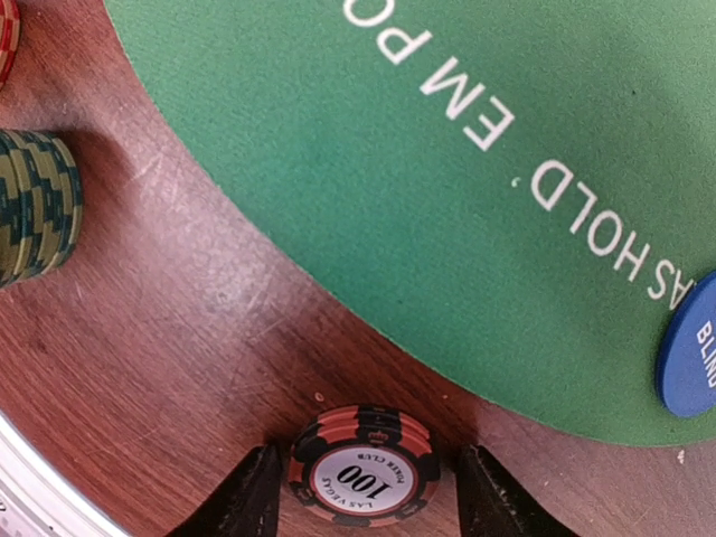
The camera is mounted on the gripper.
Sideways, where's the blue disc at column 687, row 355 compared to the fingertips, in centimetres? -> right: 9.0
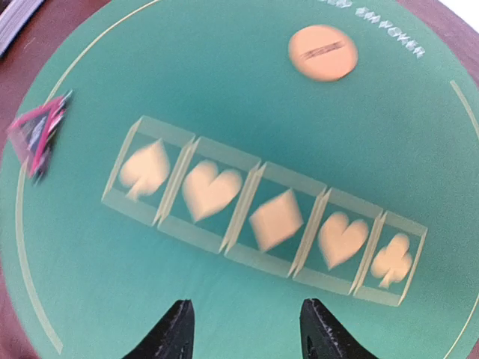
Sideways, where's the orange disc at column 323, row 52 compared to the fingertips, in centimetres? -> right: 5.8
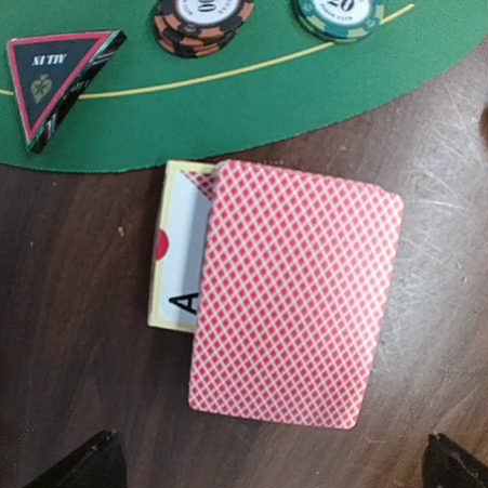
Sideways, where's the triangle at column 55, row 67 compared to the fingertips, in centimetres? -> left: 9.9
